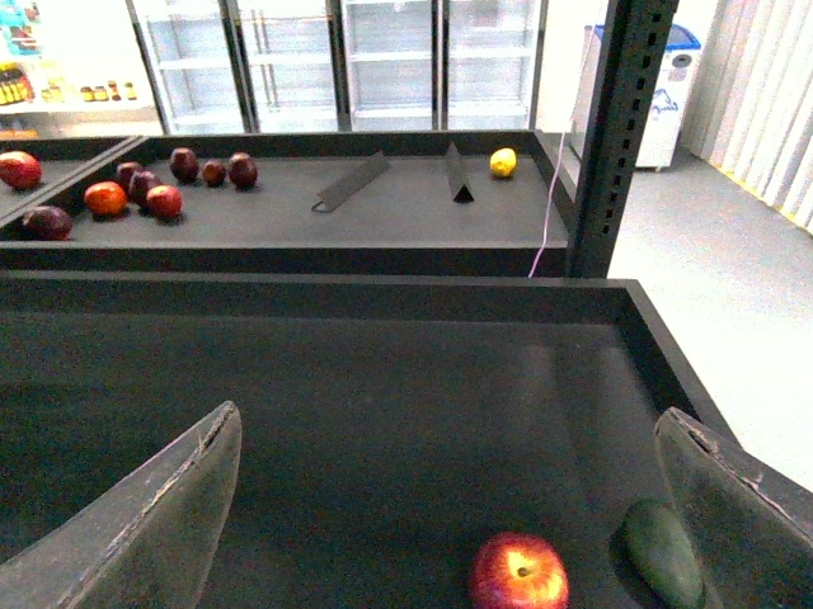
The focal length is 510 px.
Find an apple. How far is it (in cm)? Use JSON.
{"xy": [517, 571], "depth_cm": 41.6}
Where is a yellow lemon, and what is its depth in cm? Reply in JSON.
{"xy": [503, 159], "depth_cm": 129.3}
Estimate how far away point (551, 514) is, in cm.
51.2
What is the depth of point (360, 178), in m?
1.29
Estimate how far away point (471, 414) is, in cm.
63.6
